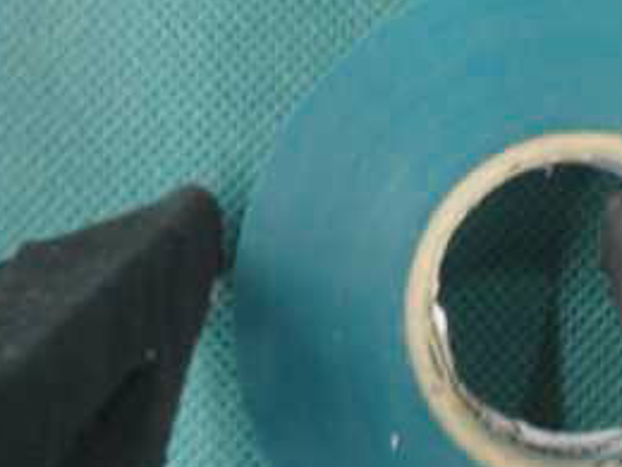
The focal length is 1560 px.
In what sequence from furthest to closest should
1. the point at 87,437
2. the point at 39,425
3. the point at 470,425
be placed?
the point at 470,425, the point at 87,437, the point at 39,425

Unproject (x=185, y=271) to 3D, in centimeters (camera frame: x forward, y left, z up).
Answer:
(15.0, 1.2, -0.4)

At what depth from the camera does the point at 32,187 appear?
0.178m

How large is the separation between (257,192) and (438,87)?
0.070 ft

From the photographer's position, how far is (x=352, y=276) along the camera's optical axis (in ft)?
0.522

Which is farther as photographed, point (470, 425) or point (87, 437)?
point (470, 425)

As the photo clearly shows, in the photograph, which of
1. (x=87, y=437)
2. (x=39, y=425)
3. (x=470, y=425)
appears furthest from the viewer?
(x=470, y=425)

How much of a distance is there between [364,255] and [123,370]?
3.7 centimetres

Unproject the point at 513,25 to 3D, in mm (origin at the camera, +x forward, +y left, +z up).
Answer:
(159, -21, 21)

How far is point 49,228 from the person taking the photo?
0.178 meters

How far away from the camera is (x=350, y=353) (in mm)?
159

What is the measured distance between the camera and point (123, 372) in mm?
129

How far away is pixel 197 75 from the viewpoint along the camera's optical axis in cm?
17.8

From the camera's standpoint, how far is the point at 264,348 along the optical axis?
0.524ft

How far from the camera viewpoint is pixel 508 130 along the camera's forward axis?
15.9cm

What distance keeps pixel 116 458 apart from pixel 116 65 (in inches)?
2.36

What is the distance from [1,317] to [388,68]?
2.40 inches

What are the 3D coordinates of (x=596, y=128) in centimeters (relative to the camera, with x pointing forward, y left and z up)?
(15.9, -2.9, 1.1)

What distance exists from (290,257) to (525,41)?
33 mm

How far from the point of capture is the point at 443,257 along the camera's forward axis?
0.578ft

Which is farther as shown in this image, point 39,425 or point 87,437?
point 87,437
